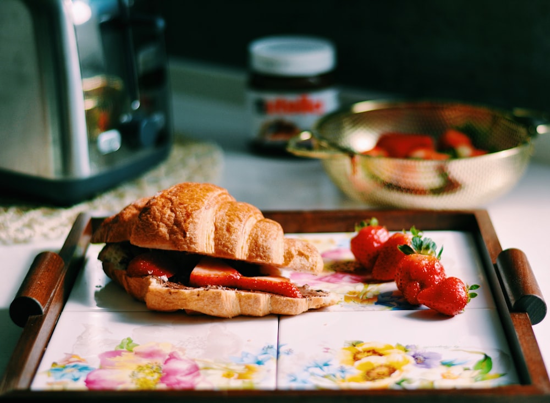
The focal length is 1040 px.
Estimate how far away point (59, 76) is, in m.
0.83
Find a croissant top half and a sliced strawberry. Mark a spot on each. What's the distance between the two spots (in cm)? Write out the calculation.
Croissant top half: pixel (207, 228), depth ≈ 65.3 cm
Sliced strawberry: pixel (238, 281), depth ≈ 64.6 cm
Gap across the image ≈ 3.8 cm
Depth gap = 65.3 - 64.6 = 0.7 cm
Straight-line distance = √(gap across the image² + depth gap²) = √(3.8² + 0.7²) = 3.9 cm
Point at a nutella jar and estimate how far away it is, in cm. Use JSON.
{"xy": [289, 87], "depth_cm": 99.0}
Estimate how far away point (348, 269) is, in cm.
71.4
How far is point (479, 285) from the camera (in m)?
0.67
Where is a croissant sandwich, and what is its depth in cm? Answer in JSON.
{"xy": [207, 255], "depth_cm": 66.3}
